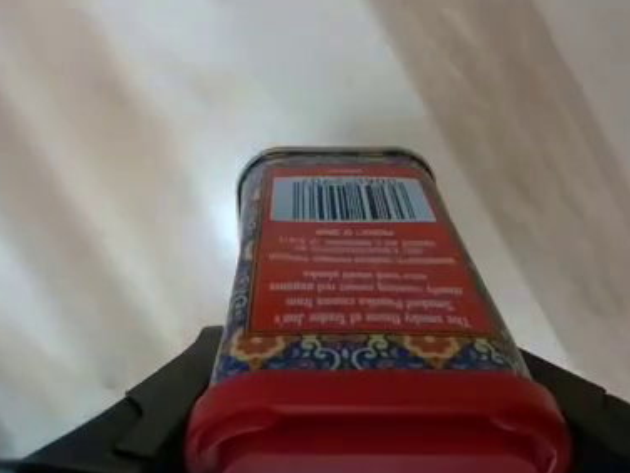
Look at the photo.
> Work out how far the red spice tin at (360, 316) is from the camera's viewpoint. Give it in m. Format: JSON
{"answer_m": 0.077}
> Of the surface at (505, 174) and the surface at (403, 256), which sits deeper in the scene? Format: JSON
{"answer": "surface at (505, 174)"}
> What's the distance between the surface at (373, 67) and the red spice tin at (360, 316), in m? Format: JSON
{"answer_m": 0.144}
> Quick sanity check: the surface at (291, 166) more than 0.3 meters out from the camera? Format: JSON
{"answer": false}
